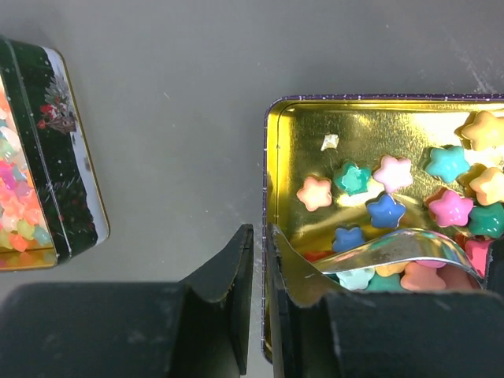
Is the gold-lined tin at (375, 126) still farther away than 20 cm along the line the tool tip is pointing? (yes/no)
No.
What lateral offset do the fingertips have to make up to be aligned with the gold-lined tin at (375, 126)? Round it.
My estimate is 7 cm to the right.
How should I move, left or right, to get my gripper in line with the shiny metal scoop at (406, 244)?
Right, judging by the image.
